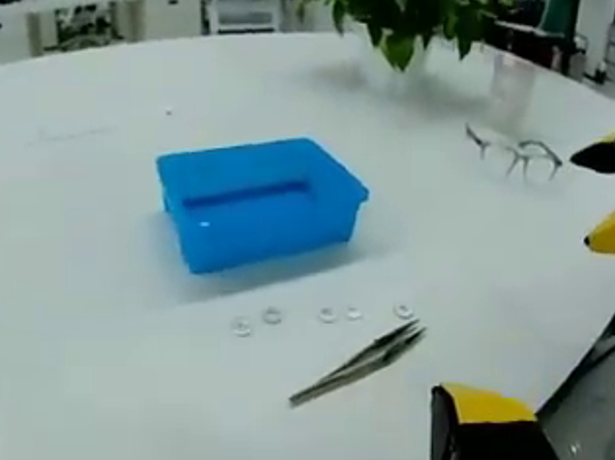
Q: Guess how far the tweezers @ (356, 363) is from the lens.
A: Estimated at 28.0 centimetres.
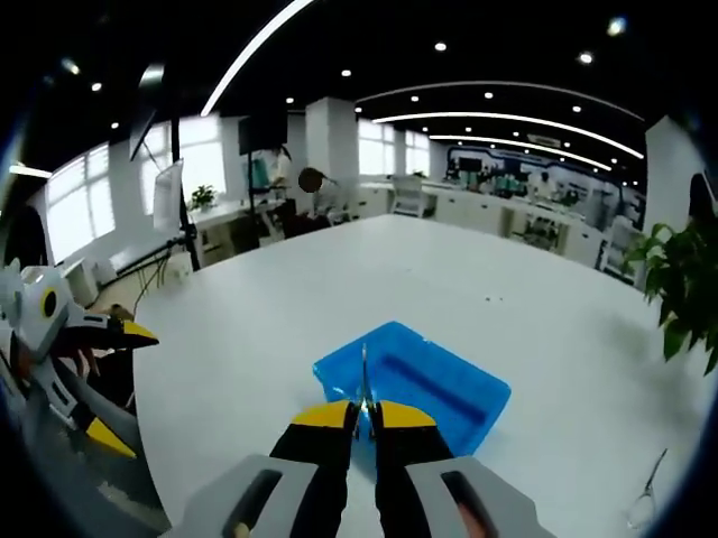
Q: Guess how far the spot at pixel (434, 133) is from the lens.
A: Estimated at 527.2 centimetres.
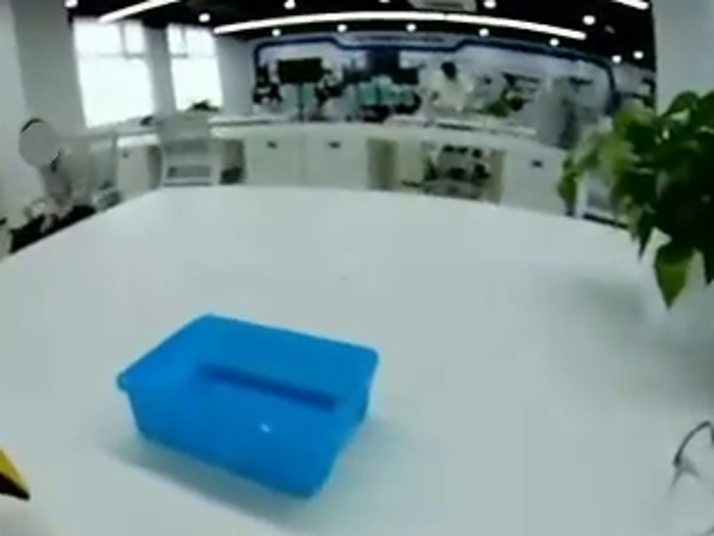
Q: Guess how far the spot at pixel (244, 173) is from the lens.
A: Estimated at 316.5 centimetres.
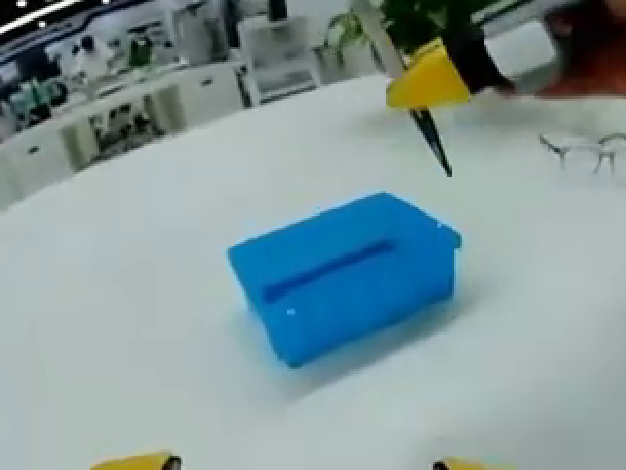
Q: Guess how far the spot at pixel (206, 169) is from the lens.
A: Estimated at 76.0 centimetres.
